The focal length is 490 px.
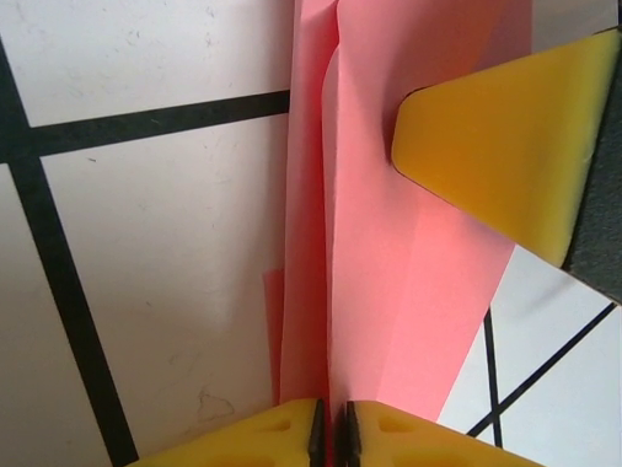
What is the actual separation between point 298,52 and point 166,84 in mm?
25

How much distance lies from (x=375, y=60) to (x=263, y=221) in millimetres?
39

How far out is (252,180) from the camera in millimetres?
88

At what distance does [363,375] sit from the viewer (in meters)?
0.105

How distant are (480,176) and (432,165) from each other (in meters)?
0.011

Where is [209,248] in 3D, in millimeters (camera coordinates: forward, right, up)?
(84, -17, -3)

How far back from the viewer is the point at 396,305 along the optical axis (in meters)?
0.110

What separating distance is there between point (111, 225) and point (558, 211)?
67 millimetres

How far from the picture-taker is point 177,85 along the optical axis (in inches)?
3.08

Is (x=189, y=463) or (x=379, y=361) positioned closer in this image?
(x=189, y=463)

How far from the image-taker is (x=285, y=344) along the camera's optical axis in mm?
93

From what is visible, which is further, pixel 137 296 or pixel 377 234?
pixel 377 234

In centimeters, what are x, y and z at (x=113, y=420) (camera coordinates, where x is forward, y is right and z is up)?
(7.6, -3.1, -2.9)

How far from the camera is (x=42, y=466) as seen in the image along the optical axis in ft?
0.232

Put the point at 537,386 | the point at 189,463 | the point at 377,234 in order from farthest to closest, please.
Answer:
the point at 537,386 > the point at 377,234 > the point at 189,463

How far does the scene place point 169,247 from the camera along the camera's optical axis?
0.261 ft

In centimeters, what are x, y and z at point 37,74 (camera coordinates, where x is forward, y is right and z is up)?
(6.7, -3.7, 2.1)

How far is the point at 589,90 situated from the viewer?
0.225 ft

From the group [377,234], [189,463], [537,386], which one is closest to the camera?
[189,463]

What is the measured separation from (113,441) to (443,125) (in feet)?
0.252

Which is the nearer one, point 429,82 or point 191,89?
point 191,89

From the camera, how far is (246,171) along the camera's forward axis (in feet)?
0.285

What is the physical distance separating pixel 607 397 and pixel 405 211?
6.34 inches
